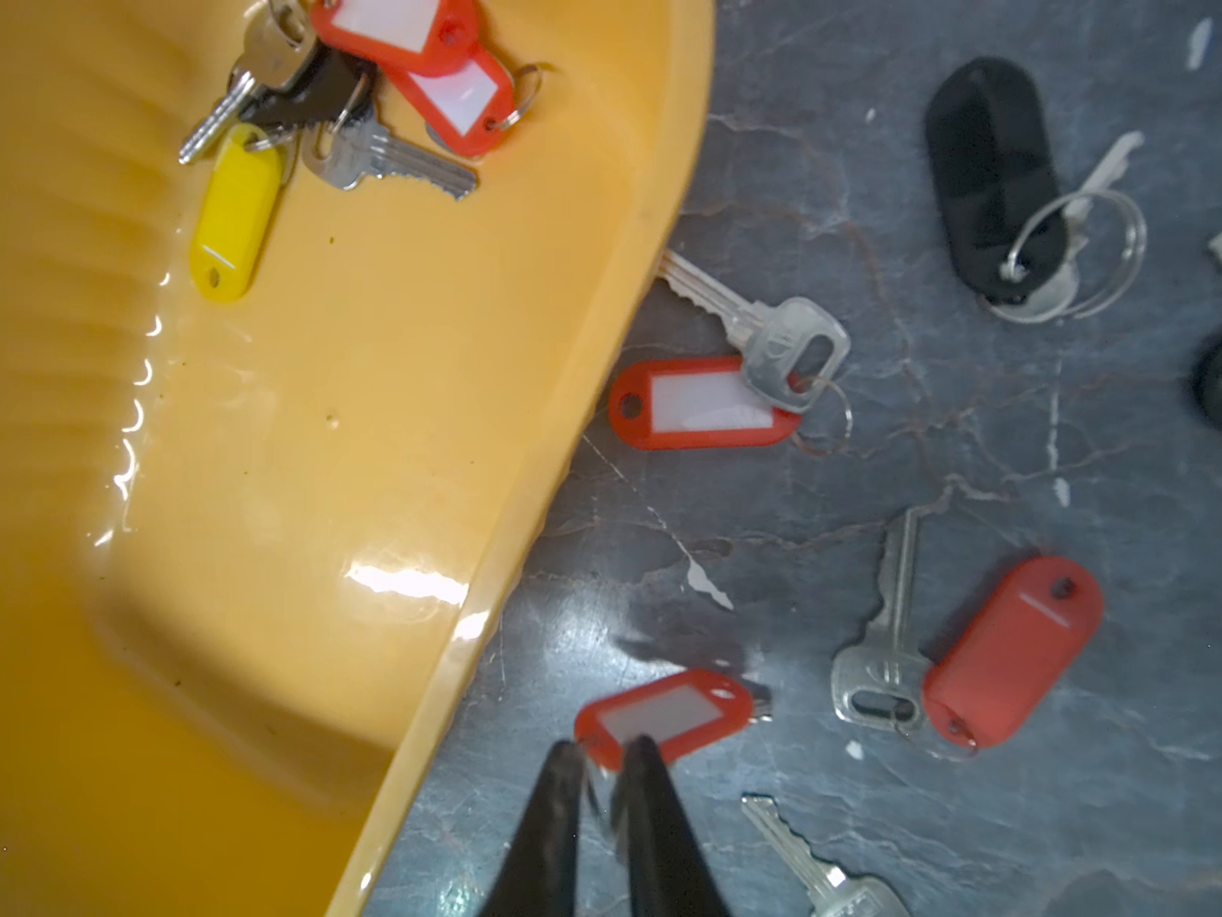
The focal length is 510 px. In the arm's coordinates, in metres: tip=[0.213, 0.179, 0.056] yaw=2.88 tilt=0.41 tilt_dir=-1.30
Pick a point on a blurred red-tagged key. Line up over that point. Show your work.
Blurred red-tagged key: at (667, 710)
Spot straight below the gripper: (645, 628)
Error right in the picture: about 0.009 m
Error up in the picture: about -0.007 m
Picture right, in the arm's axes = (cos(yaw), sin(yaw)) = (cos(2.88), sin(2.88)) = (-0.966, 0.259)
Picture up, in the arm's axes = (-sin(yaw), cos(yaw)) = (-0.259, -0.966)
Move = error right * picture right + error up * picture up = 0.009 * (-0.966, 0.259) + (-0.007) * (-0.259, -0.966) = (-0.007, 0.009) m
New position = tip + move = (0.213, 0.179) + (-0.007, 0.009) = (0.206, 0.188) m
Length of the move = sqrt((-0.007)^2 + 0.009^2) = 0.011 m
Lined up before the move (within 0.02 m)? 0.011 < 0.02, so yes
